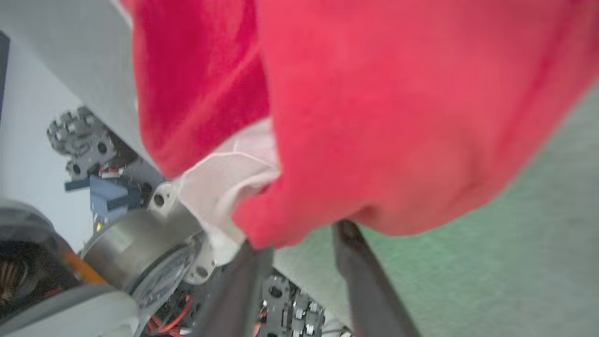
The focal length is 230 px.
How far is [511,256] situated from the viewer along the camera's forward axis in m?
0.101

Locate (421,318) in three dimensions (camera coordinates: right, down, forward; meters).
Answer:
(0.069, 0.084, 0.126)

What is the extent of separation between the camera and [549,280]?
0.324 feet

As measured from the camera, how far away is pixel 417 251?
4.51 inches

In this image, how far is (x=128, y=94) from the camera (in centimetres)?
14.9

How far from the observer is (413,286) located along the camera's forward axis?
0.398 feet

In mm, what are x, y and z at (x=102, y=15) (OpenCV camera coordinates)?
(-116, -91, 131)

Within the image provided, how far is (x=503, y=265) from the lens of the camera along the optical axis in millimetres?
103

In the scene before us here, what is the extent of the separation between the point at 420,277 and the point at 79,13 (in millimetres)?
254

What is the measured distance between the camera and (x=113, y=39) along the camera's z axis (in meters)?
0.135

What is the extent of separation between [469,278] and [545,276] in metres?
0.032

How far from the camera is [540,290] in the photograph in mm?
101

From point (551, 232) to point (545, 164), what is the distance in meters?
0.032

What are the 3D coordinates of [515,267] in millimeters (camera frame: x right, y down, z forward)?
(101, 46, 102)

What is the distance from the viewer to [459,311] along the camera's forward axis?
11.7cm
